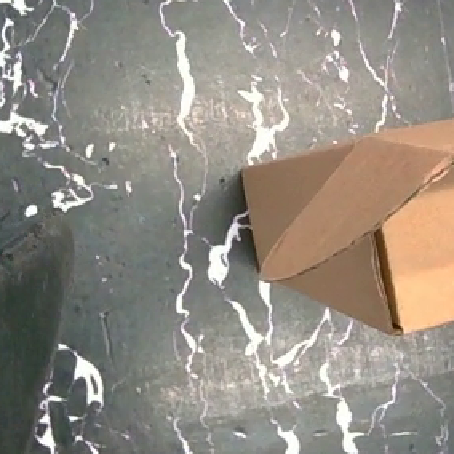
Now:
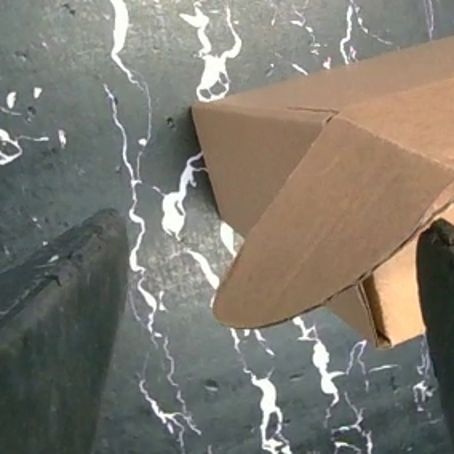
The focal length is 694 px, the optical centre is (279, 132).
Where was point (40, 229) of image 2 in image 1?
[101, 266]
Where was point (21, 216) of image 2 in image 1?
[86, 253]
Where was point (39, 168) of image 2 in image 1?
[106, 212]
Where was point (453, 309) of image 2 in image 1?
on the gripper
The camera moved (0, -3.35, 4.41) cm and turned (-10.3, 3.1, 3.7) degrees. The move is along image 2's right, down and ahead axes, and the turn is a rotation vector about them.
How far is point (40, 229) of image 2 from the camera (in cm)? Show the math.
Same point in image 1: (101, 266)
Lens distortion: small
With the camera's turn undone = (101, 266) rotated by (10.3, -3.1, -3.7) degrees = (69, 153)
Shift in y = 153 - 229 = -76 px
Pixels from centre = 153 - 132 = 21 px
Depth = (focal length · move down - pixels from centre · move ahead) / shift = (694 · (-3.35) - 21 · 4.41) / (-76) = (-2324.9 - 92.61) / (-76) = -2417.51 / (-76) = 31.8 cm
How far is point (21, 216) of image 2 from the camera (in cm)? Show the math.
Same point in image 1: (86, 253)
Lens distortion: small
With the camera's turn undone = (86, 253) rotated by (10.3, -3.1, -3.7) degrees = (53, 141)
Shift in y = 141 - 216 = -75 px
Pixels from centre = 141 - 132 = 9 px
Depth = (focal length · move down - pixels from centre · move ahead) / shift = (694 · (-3.35) - 9 · 4.41) / (-75) = (-2324.9 - 39.69) / (-75) = -2364.59 / (-75) = 31.5 cm
